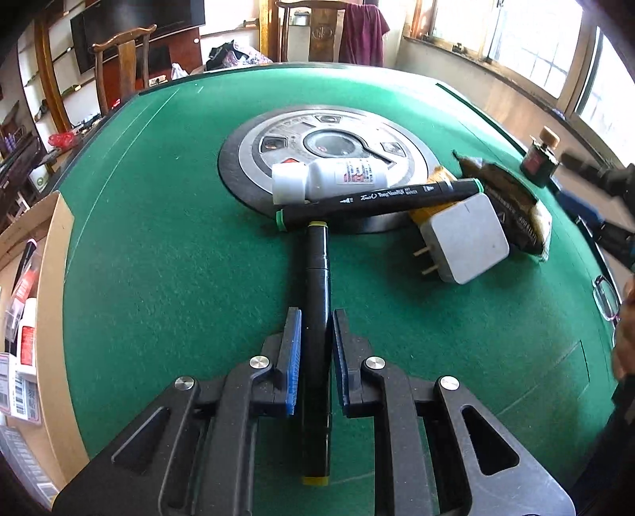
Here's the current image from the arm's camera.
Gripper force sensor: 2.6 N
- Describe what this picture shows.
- A black gripper reaches over a green table holding markers, a white bottle, a plug charger and a few other small items, with a cardboard box at the left.
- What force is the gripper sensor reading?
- 2.6 N
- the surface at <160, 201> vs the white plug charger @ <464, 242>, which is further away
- The surface at <160, 201>.
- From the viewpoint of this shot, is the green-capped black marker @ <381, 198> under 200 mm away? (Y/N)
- Y.
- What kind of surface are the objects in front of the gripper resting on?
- They are on a green tabletop with a round panel in the middle.
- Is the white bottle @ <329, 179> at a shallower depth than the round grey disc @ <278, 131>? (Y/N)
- Y.
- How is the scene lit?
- Bright daylight comes in through the windows at the upper right.
